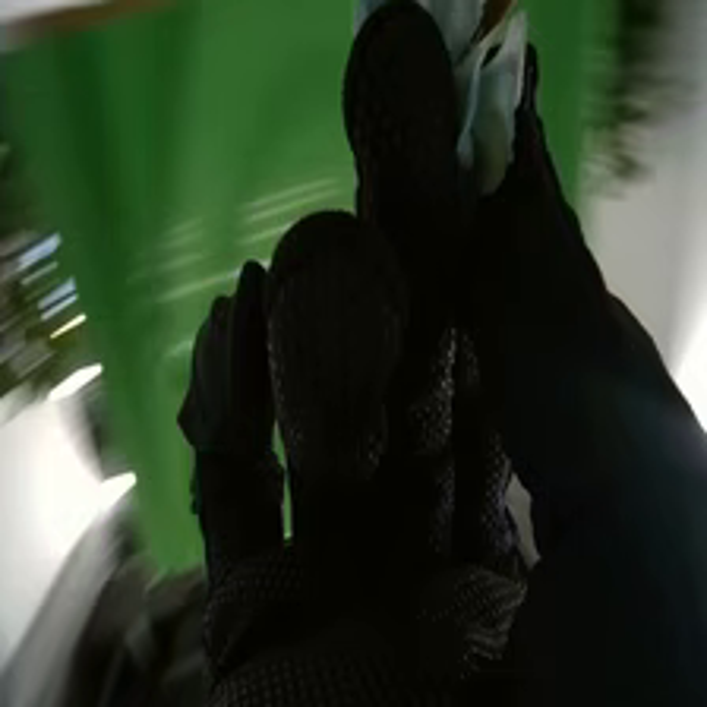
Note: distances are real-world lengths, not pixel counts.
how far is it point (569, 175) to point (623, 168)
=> about 1.35 metres
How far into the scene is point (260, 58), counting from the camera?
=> about 1.09 metres
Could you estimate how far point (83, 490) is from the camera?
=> about 3.12 metres
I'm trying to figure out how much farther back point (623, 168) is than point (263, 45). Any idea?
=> about 1.20 metres
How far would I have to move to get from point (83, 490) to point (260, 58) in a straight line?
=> about 3.18 metres
